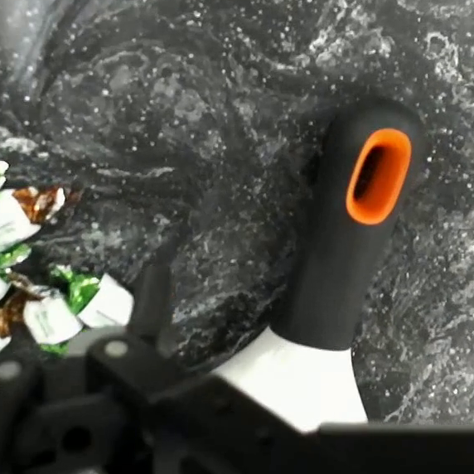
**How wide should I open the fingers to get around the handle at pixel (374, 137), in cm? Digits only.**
3.0

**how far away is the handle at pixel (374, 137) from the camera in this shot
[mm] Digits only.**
215

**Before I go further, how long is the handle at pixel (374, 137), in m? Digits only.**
0.097

